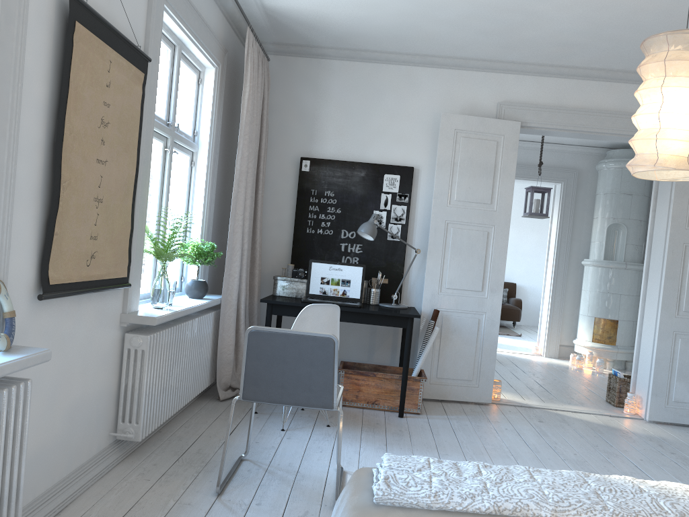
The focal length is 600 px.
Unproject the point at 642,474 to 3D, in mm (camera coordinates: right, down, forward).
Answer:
(1801, 1238, 3609)

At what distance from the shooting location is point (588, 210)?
7900mm

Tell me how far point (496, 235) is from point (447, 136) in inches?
35.3

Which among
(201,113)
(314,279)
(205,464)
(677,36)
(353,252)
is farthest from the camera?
(353,252)

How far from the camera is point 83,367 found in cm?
264

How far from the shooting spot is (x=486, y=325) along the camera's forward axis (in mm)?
4912

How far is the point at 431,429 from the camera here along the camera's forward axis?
162 inches

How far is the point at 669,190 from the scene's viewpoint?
194 inches

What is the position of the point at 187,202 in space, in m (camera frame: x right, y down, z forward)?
(-1.09, -0.46, 4.15)

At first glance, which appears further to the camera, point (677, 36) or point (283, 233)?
point (283, 233)

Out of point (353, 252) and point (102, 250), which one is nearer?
point (102, 250)

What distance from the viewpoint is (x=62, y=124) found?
2.20 metres

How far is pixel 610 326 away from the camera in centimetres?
733

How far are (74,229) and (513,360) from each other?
6.08 meters

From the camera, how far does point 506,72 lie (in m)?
4.92

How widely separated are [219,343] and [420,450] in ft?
5.20

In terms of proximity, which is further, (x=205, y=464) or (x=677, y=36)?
(x=205, y=464)

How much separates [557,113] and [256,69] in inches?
96.6

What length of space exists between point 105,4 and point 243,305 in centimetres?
234

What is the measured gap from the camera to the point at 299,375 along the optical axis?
8.91ft

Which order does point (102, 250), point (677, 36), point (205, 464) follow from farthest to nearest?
point (205, 464)
point (102, 250)
point (677, 36)

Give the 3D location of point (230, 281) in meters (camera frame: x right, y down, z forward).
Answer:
(-0.82, 0.09, 4.28)

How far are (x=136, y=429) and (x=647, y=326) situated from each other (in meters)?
4.17
